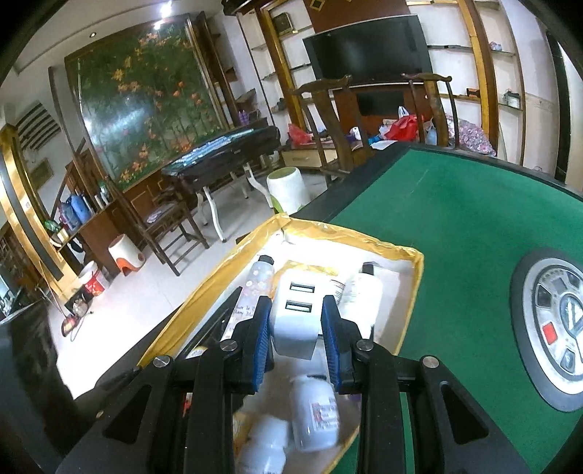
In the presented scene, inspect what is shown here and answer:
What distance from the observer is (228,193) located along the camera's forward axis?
258.3cm

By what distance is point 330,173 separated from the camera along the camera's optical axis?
1200 millimetres

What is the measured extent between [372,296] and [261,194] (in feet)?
7.355

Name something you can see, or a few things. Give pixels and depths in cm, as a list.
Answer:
- white USB charger (295, 317): 9.4 cm
- game table (474, 233): 22.8 cm

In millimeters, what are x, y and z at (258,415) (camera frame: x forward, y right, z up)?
(129, -25, -124)

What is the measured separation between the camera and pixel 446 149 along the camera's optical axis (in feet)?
1.458

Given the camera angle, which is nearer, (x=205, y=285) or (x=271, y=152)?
(x=205, y=285)

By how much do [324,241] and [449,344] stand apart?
0.174 metres

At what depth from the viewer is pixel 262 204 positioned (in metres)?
2.111

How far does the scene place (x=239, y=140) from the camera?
4.745 feet

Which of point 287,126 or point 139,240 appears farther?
point 287,126

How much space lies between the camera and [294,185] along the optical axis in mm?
1615

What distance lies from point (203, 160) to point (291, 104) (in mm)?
1639

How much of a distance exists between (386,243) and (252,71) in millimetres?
3184

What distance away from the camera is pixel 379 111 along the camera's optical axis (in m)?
1.805

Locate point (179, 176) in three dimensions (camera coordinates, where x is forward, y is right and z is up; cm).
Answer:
(124.8, -71.6, 44.1)

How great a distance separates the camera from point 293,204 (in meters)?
1.680

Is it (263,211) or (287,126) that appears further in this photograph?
(287,126)
